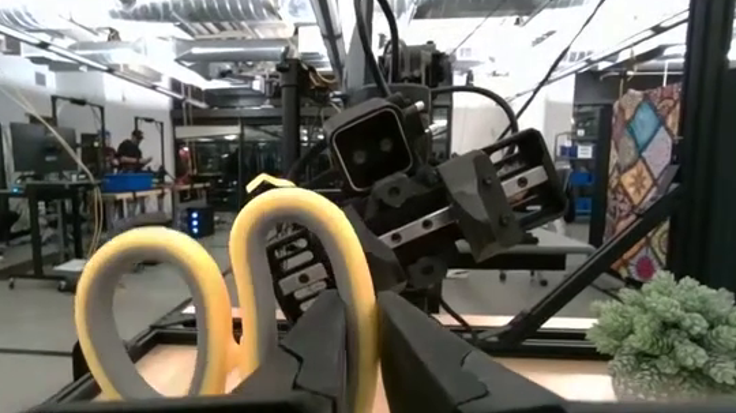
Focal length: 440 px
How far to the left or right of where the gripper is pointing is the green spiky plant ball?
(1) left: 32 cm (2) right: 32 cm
2
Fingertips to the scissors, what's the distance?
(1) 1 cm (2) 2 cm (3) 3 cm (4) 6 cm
3
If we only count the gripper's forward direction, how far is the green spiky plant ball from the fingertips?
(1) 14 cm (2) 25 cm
2
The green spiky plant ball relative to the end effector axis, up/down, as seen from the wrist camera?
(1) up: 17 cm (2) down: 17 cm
2
